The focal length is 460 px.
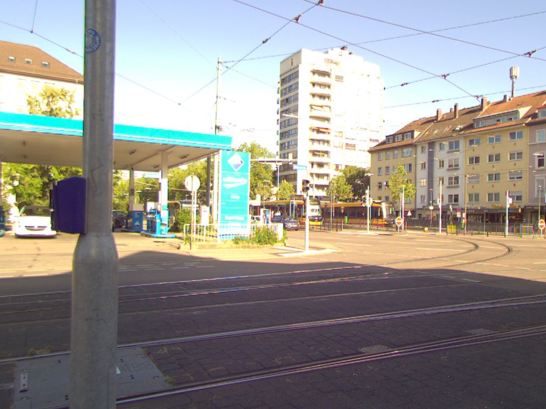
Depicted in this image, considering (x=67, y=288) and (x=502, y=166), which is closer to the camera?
(x=67, y=288)

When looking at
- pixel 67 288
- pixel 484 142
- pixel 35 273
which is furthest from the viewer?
pixel 484 142

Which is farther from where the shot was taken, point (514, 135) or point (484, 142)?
point (484, 142)

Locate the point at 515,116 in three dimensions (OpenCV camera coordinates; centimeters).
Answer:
(3374, -1174, 6295)

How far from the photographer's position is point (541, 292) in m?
8.08

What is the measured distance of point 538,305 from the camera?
6.95 m

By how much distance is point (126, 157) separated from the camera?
1233 inches

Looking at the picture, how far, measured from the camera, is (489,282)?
357 inches

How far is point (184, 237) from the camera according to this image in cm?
1801

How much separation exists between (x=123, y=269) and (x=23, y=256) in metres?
4.84

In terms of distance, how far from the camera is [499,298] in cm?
738

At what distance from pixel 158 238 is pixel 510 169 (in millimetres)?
57702

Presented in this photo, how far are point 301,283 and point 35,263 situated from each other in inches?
336

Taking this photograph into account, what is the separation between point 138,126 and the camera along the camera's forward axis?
22320 mm

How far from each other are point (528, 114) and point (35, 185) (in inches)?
2448

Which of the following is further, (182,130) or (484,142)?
(484,142)

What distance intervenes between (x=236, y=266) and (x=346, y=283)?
390 cm

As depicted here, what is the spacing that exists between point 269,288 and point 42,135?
18960 millimetres

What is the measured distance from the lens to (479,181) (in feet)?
224

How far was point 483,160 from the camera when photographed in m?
67.8

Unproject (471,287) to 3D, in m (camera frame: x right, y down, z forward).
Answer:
(3.70, 1.49, 8.41)

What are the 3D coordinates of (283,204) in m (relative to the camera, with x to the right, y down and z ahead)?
(1.37, -0.06, 58.75)

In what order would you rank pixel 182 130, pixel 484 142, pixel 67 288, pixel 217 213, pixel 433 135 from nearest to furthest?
pixel 67 288
pixel 217 213
pixel 182 130
pixel 484 142
pixel 433 135
